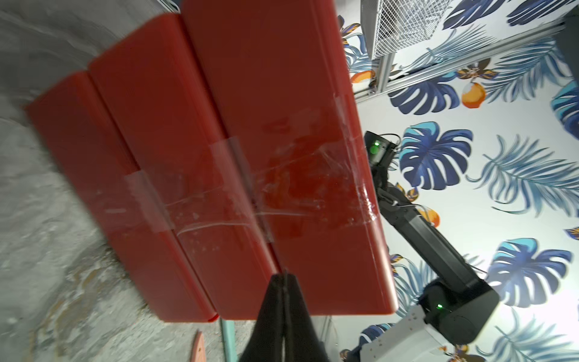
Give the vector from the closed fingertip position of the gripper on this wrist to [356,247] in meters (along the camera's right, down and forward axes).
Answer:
(0.039, -0.011, 0.017)

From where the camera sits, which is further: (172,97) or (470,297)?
(470,297)

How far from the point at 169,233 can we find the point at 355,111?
0.14 m

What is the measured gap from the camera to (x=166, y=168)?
0.12 m

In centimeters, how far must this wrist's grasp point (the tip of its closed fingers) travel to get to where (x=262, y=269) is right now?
3.7

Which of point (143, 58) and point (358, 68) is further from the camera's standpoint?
point (358, 68)

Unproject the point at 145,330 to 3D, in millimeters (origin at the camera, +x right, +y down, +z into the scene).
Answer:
(-134, 143, 193)

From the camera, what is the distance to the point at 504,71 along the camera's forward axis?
0.71 meters

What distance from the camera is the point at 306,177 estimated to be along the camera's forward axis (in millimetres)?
105

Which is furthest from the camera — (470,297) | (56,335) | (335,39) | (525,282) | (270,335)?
(525,282)

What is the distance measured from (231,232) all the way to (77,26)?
24.5 centimetres

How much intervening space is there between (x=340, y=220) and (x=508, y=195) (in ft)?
3.01

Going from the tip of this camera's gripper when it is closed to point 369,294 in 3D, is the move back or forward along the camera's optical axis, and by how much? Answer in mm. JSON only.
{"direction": "forward", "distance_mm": 26}

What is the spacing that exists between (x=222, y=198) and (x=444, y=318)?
498mm

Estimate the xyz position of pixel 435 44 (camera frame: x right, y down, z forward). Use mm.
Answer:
(474, -373, 634)

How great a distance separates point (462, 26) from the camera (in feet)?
1.91

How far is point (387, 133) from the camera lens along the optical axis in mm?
804

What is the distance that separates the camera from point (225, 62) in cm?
10.0

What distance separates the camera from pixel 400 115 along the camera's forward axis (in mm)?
793

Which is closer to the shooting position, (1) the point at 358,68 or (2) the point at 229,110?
(2) the point at 229,110

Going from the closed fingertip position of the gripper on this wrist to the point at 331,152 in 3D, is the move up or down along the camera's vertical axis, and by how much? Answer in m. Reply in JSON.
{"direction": "up", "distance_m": 0.059}

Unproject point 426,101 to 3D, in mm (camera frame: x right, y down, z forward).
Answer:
(540, -248, 770)

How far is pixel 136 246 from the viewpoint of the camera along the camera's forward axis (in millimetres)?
158

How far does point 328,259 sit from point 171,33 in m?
0.14

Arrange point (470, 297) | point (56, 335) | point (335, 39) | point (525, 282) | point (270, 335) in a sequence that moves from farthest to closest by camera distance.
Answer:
point (525, 282), point (470, 297), point (56, 335), point (335, 39), point (270, 335)

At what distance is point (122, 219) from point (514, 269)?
103.9 centimetres

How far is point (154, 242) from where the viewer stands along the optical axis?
146mm
